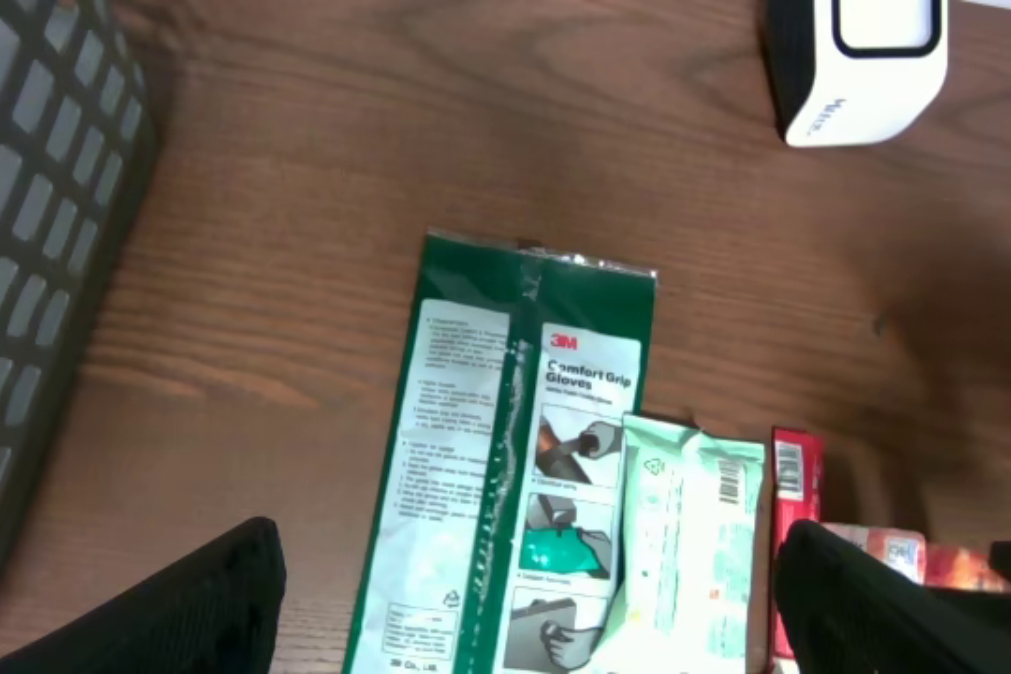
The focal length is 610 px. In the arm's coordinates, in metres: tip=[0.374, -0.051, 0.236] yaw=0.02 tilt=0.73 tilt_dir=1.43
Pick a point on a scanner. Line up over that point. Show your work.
Scanner: at (858, 68)
Going straight down, the gripper lands at: (456, 515)
Gap right in the picture: about 0.222 m
Gap up in the picture: about 0.256 m
Picture right, in the arm's axes = (cos(yaw), sin(yaw)) = (cos(0.02), sin(0.02)) = (1.000, 0.020)
Picture up, in the arm's axes = (-sin(yaw), cos(yaw)) = (-0.020, 1.000)
Move = gap right * picture right + gap up * picture up = 0.222 * (1.000, 0.020) + 0.256 * (-0.020, 1.000) = (0.217, 0.260) m
New position = tip + move = (0.374, -0.051) + (0.217, 0.260) = (0.591, 0.209) m
Distance to move = sqrt(0.217^2 + 0.260^2) = 0.339 m
Lined up to begin with (within 0.02 m)? 0.339 >= 0.02, so no
